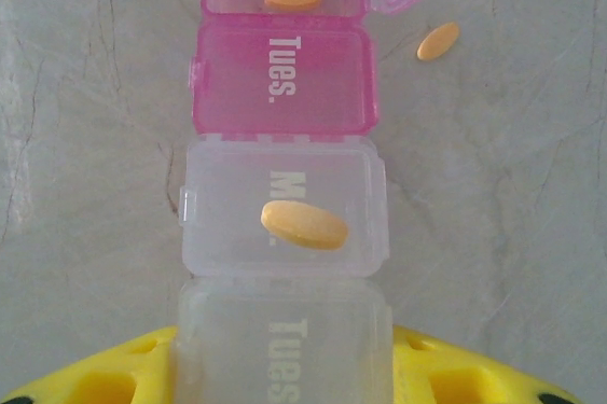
How long is the orange pill please? In cm, please.
A ruler laid along the orange pill would read about 1.8 cm.
So how far away from us is the orange pill in this picture? In cm, please.
The orange pill sits 8.5 cm from the camera.
How far away from the viewer does the table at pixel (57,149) sit? In cm, please.
The range from the camera to the table is 15.2 cm.
How far into the scene is the pink pill box, counting from the camera? In cm, please.
From the viewpoint of this photo, the pink pill box is 9.3 cm away.
